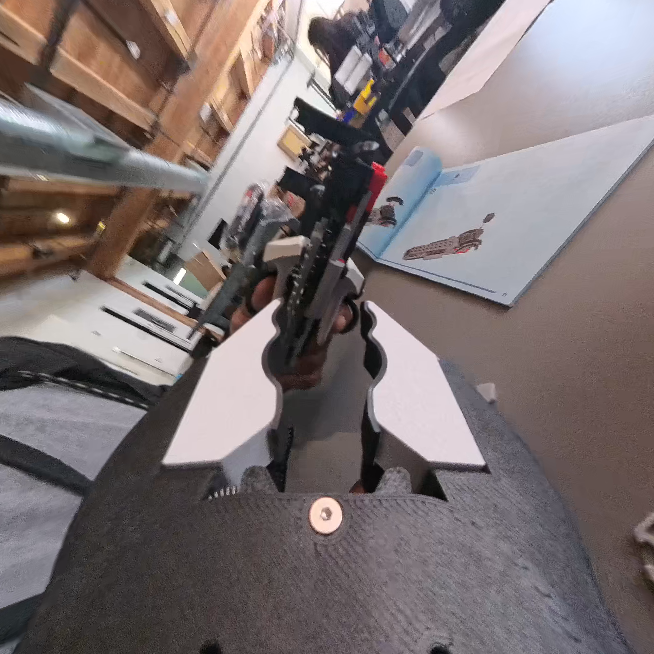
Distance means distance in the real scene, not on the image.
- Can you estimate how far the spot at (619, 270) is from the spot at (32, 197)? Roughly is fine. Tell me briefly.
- About 218 in.
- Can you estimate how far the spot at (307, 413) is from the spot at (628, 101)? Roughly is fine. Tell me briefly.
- About 13 in.
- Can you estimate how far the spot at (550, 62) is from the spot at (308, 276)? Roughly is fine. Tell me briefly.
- About 13 in.
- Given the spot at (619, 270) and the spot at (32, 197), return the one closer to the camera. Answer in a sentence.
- The spot at (619, 270) is in front.
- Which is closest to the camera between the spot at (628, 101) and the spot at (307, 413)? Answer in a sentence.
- The spot at (628, 101) is in front.
